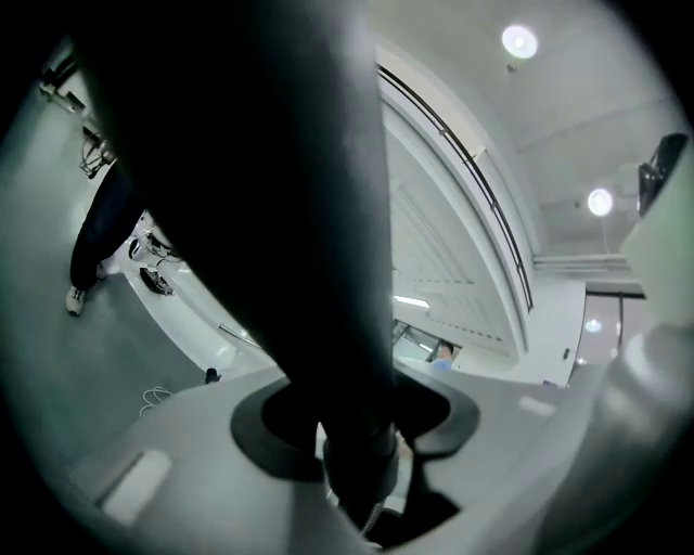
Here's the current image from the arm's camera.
Which has the larger depth value, pixel (x=426, y=222) or pixel (x=476, y=370)?
=> Pixel (x=476, y=370).
Looking at this photo, is pixel (x=447, y=270) farther from the camera than pixel (x=415, y=260)? Write 1 for yes and 0 for no.
=> 0
Distance from camera to pixel (x=492, y=260): does it exceed 3.1m? Write 1 for yes and 0 for no.
=> 0
how far between pixel (x=476, y=370) and pixel (x=467, y=178)
=> 3.46m.
